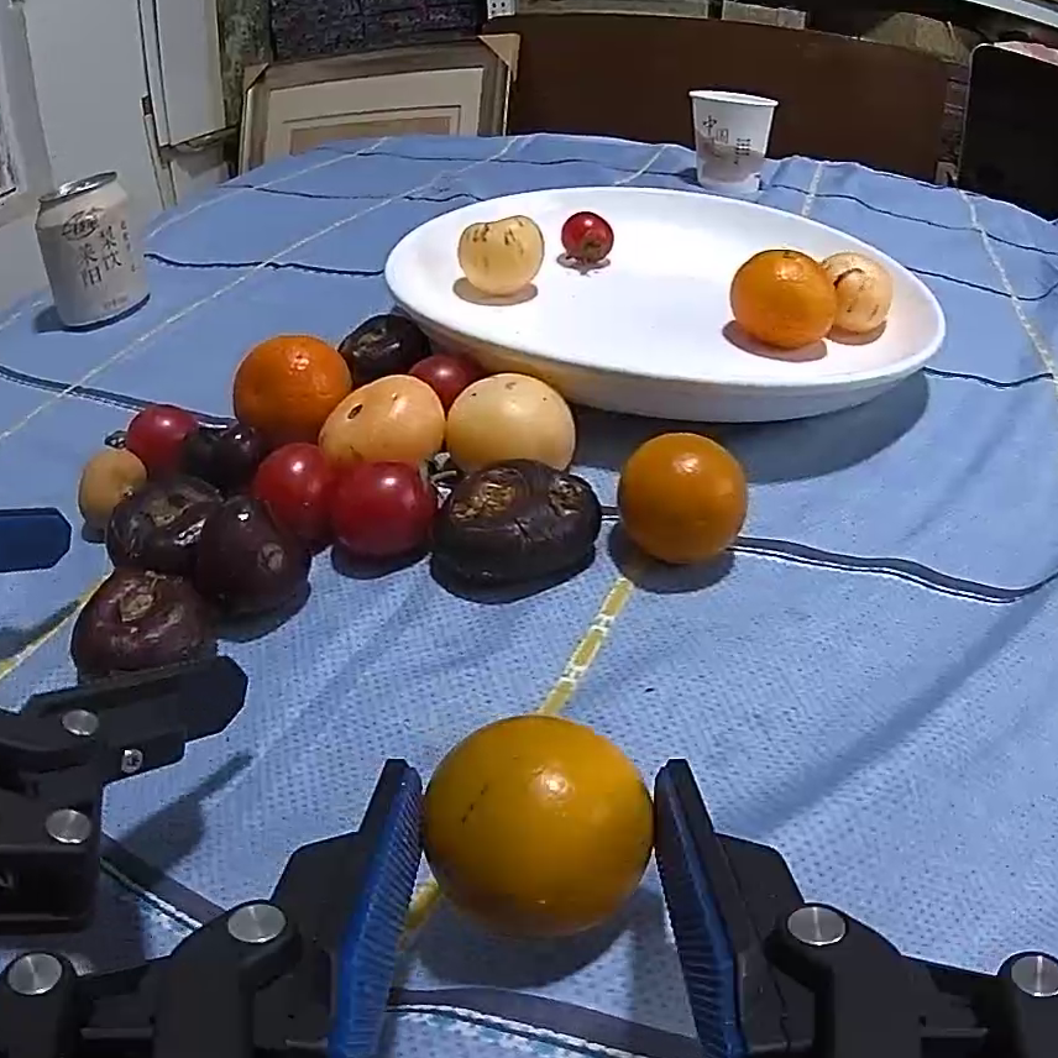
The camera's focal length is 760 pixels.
A gripper closing on the orange at [682, 491] needs an opening of about 4 cm.
Width-wise, the red tomato at [381, 508] comes in at 3 cm.
Straight-line distance, the yellow speckled fruit at [538, 815] to the red tomato at [381, 508]: 13 cm.
From the camera's viewpoint, the farther of the orange at [682, 491] and the yellow speckled fruit at [538, 815] is the orange.
